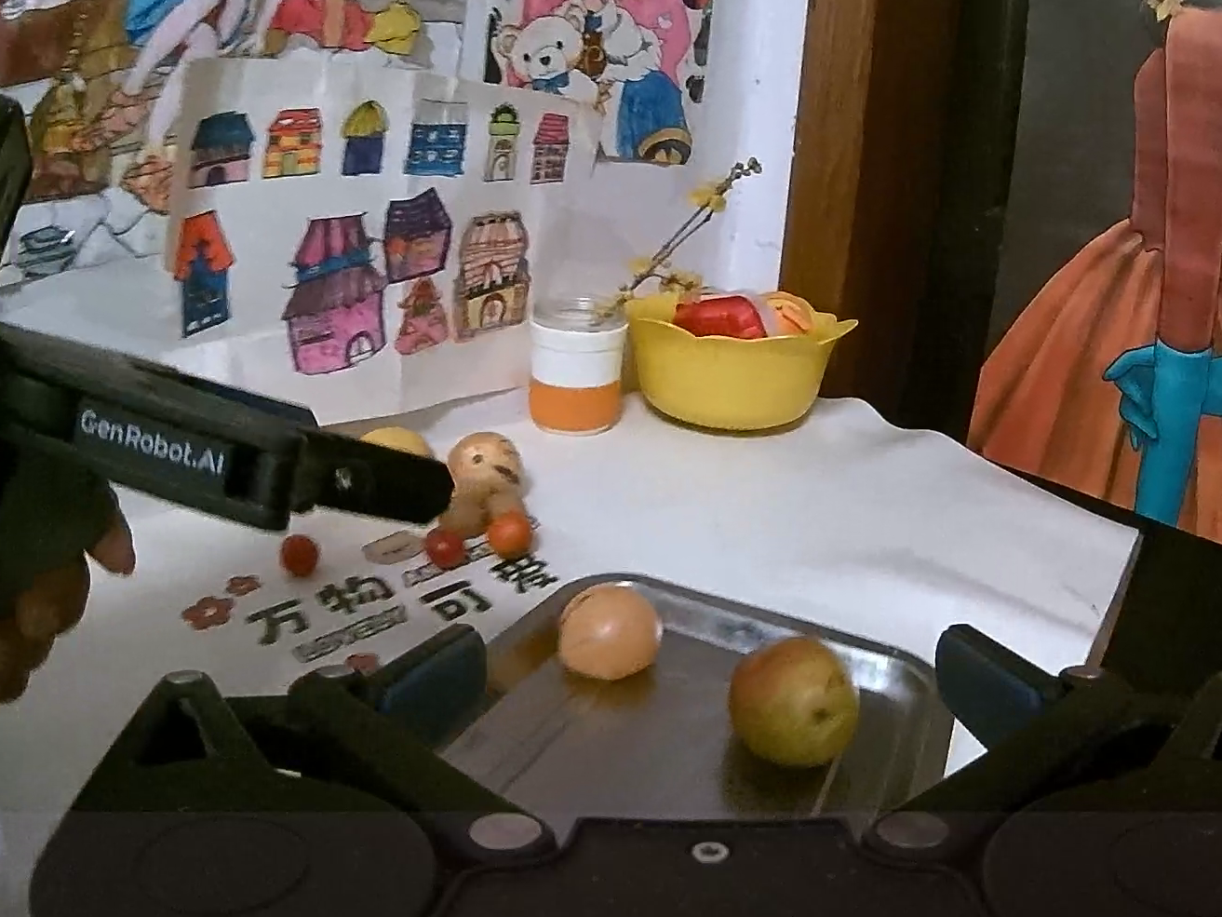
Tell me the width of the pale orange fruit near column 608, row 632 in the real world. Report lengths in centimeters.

4.8 centimeters

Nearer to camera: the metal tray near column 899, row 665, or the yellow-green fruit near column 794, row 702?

The yellow-green fruit

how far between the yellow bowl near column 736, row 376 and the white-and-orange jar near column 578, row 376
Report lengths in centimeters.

13.1 centimeters

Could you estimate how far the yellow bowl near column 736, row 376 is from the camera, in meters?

0.576 meters

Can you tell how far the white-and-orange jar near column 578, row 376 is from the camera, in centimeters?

57.0 centimeters

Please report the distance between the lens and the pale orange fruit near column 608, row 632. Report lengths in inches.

12.0 inches

